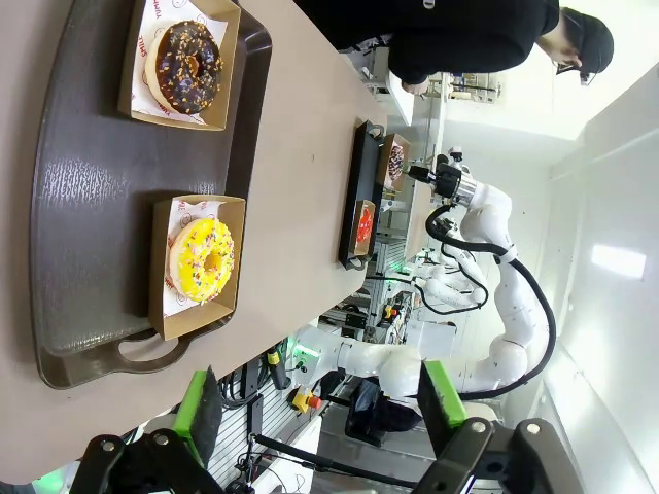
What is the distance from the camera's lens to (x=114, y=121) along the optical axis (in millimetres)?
277

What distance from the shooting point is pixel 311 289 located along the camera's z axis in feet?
2.632

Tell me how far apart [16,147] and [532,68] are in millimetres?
4998

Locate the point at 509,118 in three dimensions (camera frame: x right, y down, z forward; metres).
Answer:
(2.122, -1.562, 3.849)

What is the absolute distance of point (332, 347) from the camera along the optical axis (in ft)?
3.686

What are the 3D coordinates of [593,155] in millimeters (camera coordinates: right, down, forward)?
(2817, -1017, 3172)

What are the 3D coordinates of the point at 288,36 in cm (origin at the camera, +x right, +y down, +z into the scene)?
(-6.3, -33.9, 51.8)

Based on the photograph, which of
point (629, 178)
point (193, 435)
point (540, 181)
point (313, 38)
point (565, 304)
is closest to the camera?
point (193, 435)

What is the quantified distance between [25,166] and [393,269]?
2875mm

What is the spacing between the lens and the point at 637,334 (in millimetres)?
2031

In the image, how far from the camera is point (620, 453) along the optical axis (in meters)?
1.772

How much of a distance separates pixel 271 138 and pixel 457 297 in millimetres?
2393

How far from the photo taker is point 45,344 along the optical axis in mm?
242

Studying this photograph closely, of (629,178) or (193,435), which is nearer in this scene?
(193,435)

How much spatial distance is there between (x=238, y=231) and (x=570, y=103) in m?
4.681

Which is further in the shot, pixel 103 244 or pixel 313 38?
pixel 313 38

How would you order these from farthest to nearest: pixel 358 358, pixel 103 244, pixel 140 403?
pixel 358 358 > pixel 140 403 > pixel 103 244

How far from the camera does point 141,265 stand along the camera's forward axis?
34.1cm

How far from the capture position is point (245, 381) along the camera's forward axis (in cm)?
86.5

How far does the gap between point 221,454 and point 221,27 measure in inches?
34.95

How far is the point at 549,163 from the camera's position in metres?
4.091

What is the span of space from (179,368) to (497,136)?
14.663 ft

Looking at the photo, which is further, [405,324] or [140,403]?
[405,324]
